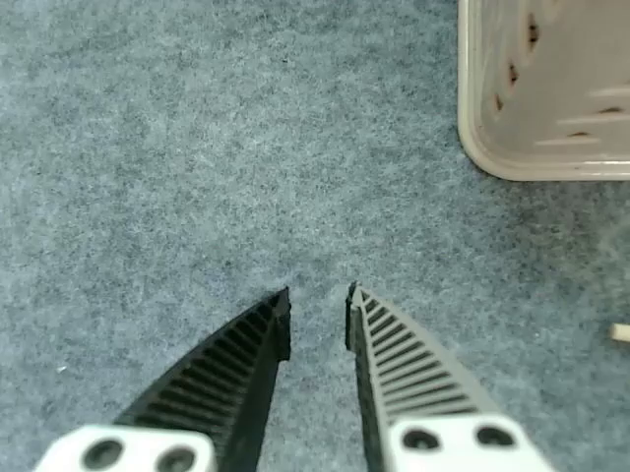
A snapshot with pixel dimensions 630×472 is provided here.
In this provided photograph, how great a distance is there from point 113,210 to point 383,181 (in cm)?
9.5

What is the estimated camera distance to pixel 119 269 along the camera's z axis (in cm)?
15.6

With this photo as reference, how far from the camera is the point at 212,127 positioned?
15.4 centimetres

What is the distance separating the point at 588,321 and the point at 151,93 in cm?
15.9

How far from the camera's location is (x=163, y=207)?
15.5cm

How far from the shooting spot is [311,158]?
0.15 metres

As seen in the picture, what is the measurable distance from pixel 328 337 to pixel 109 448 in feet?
0.25

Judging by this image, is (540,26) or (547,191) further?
(547,191)

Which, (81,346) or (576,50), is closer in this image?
(576,50)

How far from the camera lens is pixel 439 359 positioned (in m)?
0.09

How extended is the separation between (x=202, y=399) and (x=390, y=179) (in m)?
0.09

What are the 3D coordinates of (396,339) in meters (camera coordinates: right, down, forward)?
(0.018, 0.023, 0.100)

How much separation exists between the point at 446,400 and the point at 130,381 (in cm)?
11.2

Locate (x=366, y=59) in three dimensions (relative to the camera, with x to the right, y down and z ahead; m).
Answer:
(0.017, -0.059, 0.147)

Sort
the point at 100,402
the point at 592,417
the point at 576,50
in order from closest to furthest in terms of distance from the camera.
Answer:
the point at 576,50 → the point at 592,417 → the point at 100,402

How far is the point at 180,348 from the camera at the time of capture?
14.9cm

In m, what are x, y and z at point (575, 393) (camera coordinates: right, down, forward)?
(0.073, 0.044, 0.125)

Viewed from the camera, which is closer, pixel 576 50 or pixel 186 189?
pixel 576 50

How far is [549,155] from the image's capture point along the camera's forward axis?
120 millimetres

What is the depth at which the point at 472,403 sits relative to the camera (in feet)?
0.26

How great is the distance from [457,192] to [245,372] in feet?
0.28

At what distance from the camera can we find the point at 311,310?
0.14 meters

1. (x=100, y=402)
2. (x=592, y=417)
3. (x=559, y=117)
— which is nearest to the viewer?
(x=559, y=117)
